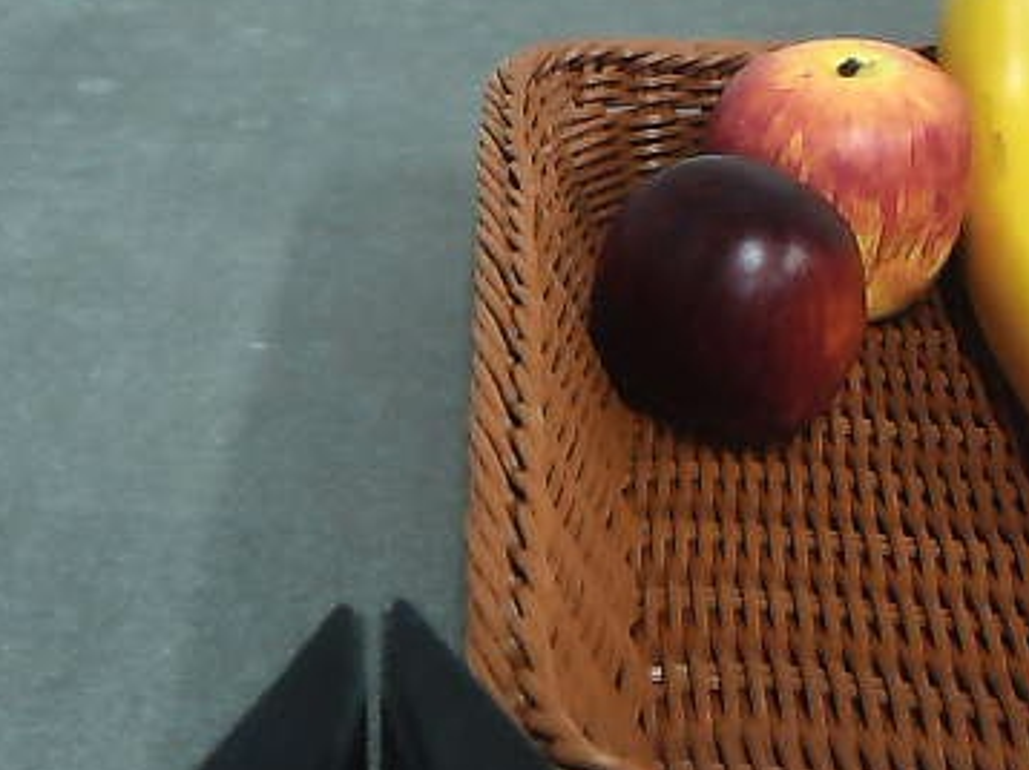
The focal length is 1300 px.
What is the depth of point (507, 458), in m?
0.229
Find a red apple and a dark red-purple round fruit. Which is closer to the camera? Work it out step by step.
Red apple: pixel (860, 119), depth ≈ 32.6 cm
Dark red-purple round fruit: pixel (728, 300), depth ≈ 29.0 cm
Comparison: 29.0 < 32.6
Closer: dark red-purple round fruit
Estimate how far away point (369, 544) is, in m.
0.299
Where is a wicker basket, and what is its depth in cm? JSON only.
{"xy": [912, 713], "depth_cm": 25.0}
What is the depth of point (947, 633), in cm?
26.7
